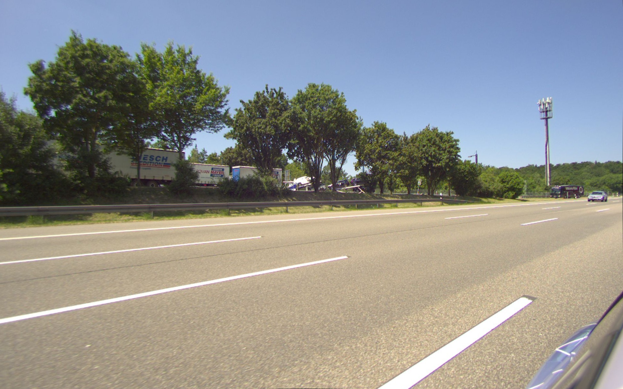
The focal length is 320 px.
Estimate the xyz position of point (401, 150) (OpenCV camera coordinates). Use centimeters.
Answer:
(1215, -504, 4140)

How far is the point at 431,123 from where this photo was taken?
166 ft

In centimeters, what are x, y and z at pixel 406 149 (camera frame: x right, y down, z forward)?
(1257, -500, 4100)

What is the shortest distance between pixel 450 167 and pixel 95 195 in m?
41.2

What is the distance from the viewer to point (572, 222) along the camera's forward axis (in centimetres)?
1569

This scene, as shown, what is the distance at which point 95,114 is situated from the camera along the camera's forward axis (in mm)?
20859

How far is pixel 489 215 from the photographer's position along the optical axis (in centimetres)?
1975

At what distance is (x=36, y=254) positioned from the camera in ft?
23.2

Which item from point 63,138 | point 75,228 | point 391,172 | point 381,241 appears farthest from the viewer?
point 391,172

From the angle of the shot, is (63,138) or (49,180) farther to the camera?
(63,138)

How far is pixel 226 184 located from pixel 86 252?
19.0 m

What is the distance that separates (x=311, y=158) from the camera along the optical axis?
111 ft

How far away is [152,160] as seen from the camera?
3035cm

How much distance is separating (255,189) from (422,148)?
90.5ft

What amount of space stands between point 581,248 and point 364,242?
570cm

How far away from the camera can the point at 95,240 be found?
9.05m

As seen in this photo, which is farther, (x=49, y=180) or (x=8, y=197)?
(x=49, y=180)

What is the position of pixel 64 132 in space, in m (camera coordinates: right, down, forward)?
(-14.69, -3.40, 19.48)

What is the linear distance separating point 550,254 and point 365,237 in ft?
15.2

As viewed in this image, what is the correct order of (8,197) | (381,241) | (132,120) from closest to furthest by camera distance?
(381,241), (8,197), (132,120)

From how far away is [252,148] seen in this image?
99.5 feet

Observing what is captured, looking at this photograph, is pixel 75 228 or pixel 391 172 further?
pixel 391 172

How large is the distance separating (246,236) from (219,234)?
1008 millimetres
